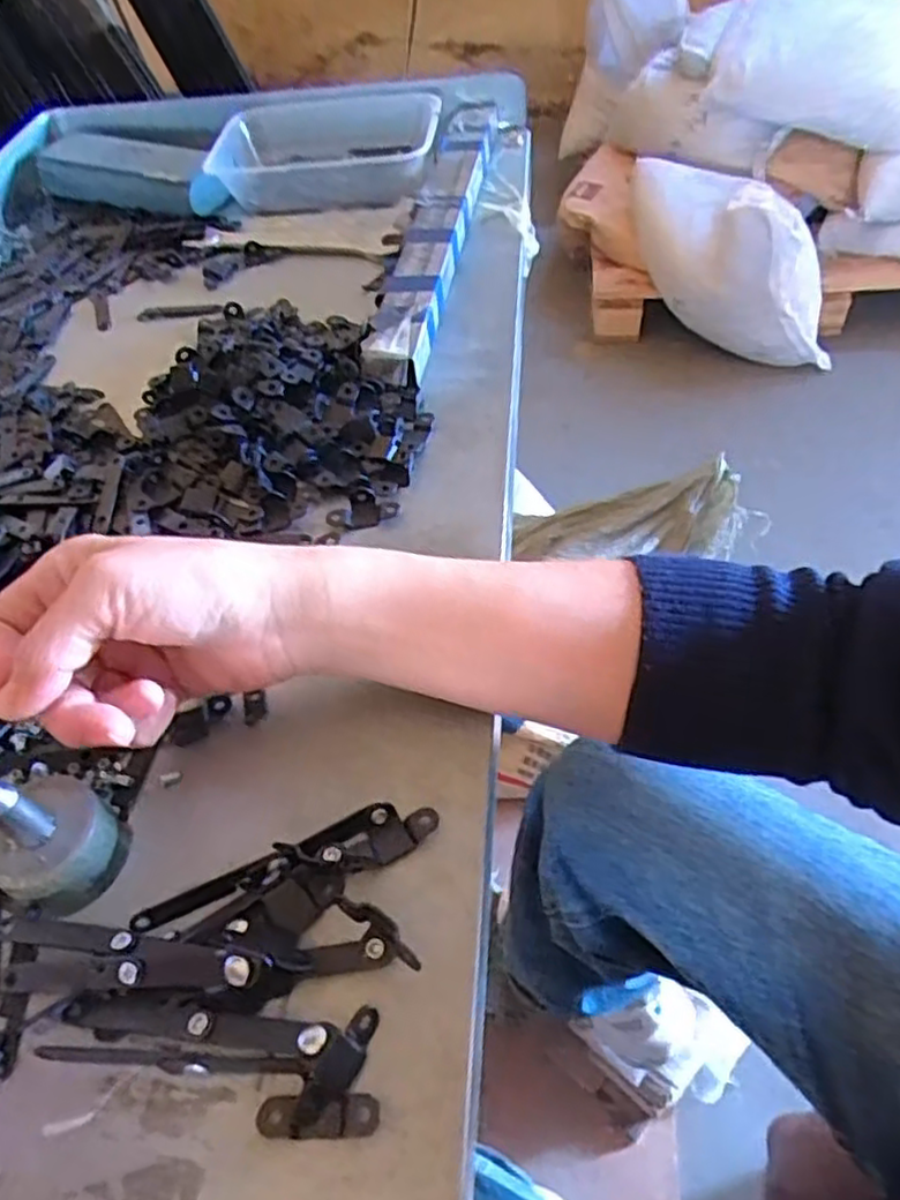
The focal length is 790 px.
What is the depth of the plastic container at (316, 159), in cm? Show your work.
Edges: (204, 161), (434, 143)
Physical size ~ 17.2 cm
Size in the image = sqrt((434 - 204)**2 + (161 - 143)**2) = 231 px
Depth = focal length * physical size / size in the image = 790 * 17.2 / 231 = 58.8 cm
